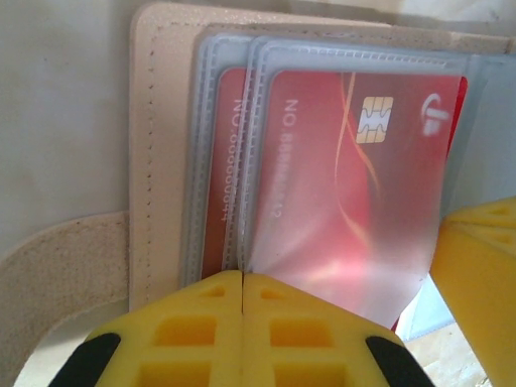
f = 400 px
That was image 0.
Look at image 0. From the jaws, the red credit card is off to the right as seen in the photo.
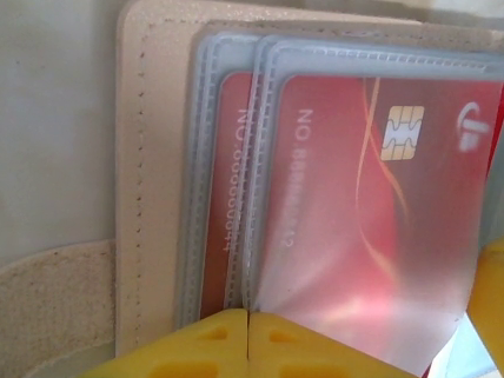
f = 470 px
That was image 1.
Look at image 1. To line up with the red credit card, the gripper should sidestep right.
